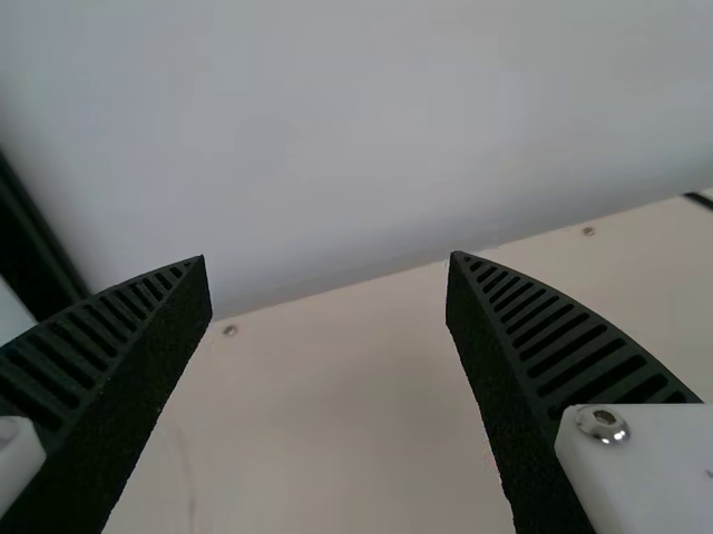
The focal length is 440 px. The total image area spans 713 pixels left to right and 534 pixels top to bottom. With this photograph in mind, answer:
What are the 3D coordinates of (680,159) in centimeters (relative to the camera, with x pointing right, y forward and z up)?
(44.9, 59.7, 14.0)

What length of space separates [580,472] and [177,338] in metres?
0.095

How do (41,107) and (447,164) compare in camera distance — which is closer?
(41,107)

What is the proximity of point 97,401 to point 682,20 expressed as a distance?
635mm

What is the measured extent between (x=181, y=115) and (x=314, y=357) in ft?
0.832

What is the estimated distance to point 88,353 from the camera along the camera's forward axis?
88 millimetres

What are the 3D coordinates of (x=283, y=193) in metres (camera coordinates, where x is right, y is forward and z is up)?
(-0.078, 0.462, 0.071)

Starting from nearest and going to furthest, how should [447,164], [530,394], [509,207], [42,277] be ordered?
1. [530,394]
2. [42,277]
3. [447,164]
4. [509,207]

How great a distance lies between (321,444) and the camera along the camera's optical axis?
0.346 m

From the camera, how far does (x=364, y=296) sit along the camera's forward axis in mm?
471

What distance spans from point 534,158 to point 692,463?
1.712 ft

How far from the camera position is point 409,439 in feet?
1.129

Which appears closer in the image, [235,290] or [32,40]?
[32,40]

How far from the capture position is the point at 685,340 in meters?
0.394

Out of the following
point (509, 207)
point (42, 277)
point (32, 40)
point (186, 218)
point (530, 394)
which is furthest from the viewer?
point (509, 207)

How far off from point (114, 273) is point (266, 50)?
27.5 cm

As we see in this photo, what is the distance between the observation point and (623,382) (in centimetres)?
7.9

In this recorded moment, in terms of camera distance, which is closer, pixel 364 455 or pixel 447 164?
pixel 364 455

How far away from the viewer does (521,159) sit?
1.726 feet

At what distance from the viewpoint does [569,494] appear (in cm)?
6.4

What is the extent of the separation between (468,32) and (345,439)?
0.392m

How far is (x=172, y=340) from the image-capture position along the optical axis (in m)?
0.110

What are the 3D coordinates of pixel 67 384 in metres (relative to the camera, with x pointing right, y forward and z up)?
(-0.053, 0.079, -0.023)
